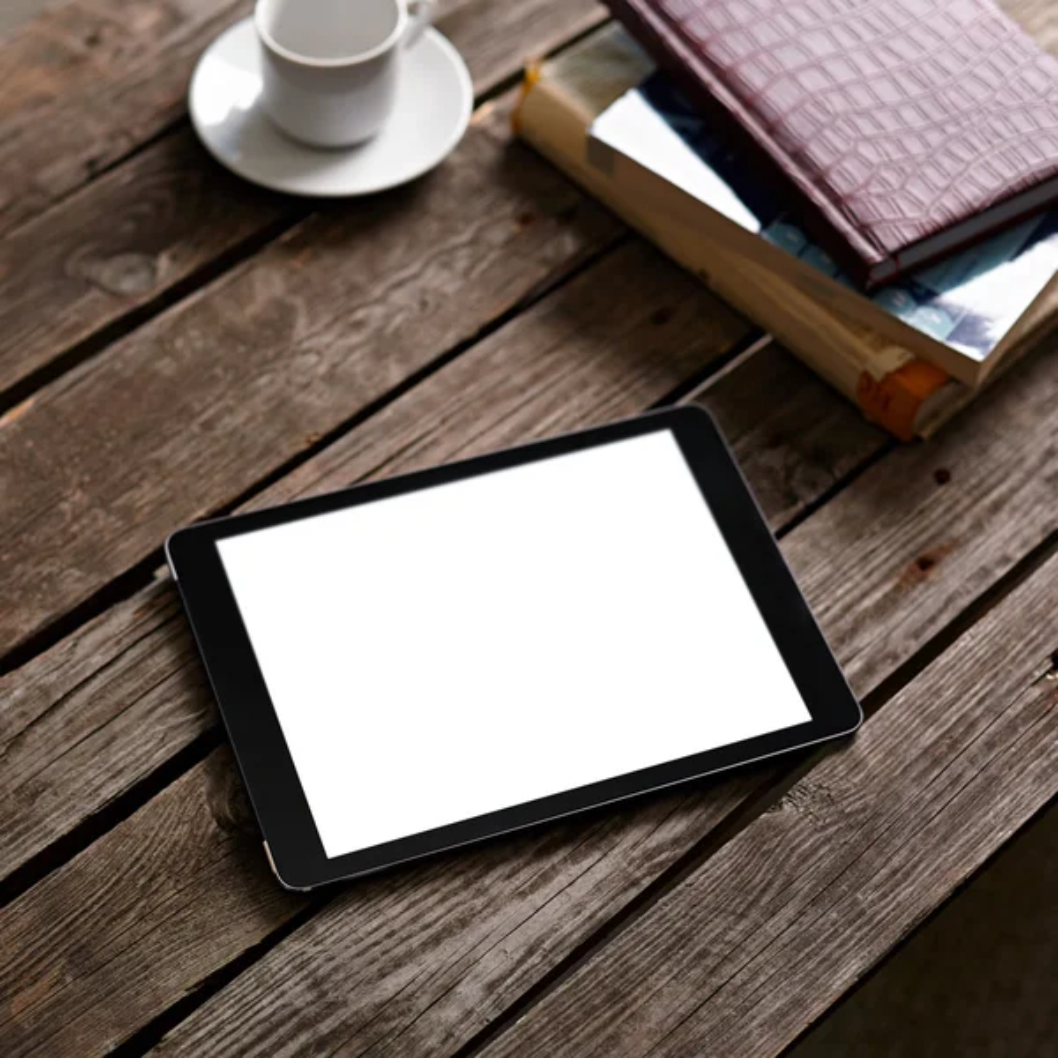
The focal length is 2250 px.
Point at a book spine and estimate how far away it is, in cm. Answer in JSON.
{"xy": [743, 279], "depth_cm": 102.7}
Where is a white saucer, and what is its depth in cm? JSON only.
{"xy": [312, 166], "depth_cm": 105.4}
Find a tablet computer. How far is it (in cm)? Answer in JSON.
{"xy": [499, 646], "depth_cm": 92.9}
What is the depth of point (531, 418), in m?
0.999
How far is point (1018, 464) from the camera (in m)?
1.010
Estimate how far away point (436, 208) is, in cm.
106.3
